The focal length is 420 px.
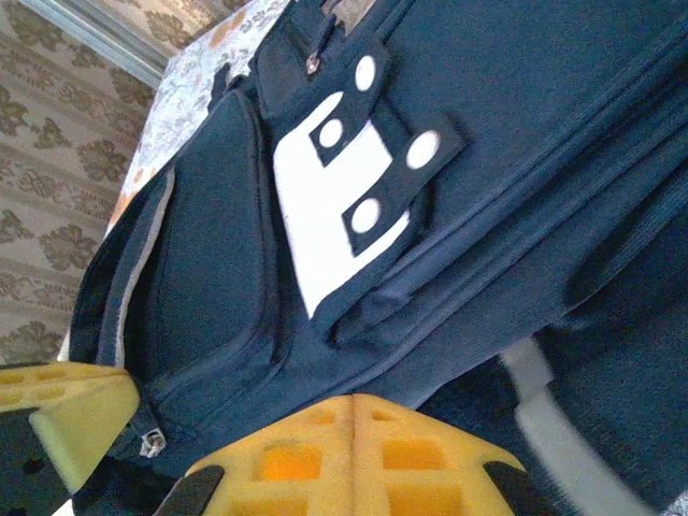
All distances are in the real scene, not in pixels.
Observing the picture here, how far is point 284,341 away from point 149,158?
47.5 cm

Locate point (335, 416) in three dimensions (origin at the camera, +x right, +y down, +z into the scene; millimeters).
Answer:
(-2, 30, 79)

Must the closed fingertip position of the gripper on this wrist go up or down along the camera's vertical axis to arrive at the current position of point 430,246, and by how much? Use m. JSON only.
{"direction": "up", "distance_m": 0.039}

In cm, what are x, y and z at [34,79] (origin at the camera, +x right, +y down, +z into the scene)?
(-43.1, -24.6, 57.2)

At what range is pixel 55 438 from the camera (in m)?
0.145

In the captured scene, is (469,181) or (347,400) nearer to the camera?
(347,400)

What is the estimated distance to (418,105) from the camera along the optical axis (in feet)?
0.537

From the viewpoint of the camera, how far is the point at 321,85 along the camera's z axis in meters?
0.218

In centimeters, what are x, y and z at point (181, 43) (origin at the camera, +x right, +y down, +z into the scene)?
(-25.8, -33.3, 64.7)

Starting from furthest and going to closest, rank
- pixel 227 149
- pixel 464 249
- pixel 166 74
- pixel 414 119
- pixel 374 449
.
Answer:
pixel 166 74, pixel 227 149, pixel 414 119, pixel 464 249, pixel 374 449

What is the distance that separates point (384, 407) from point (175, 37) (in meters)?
0.718

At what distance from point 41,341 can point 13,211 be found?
0.177 meters

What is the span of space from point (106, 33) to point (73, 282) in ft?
1.219

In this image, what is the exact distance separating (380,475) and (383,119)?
14.6 centimetres

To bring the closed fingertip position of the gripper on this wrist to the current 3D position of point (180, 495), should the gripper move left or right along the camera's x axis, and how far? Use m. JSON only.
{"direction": "left", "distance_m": 0.024}

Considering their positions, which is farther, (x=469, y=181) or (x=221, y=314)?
(x=221, y=314)

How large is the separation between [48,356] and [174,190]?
421mm

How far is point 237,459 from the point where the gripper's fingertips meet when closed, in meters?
0.034

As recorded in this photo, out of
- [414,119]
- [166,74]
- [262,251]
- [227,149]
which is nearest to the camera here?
[414,119]

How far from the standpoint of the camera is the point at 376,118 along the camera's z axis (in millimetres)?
179

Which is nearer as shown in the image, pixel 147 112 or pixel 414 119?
pixel 414 119

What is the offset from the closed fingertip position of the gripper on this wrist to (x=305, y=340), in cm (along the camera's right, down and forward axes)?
(-1.8, -0.3, 7.4)

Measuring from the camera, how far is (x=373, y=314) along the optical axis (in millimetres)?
145

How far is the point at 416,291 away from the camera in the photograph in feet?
0.459

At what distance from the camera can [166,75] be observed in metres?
0.628

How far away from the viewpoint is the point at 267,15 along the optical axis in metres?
0.468

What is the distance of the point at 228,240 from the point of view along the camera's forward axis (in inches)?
9.04
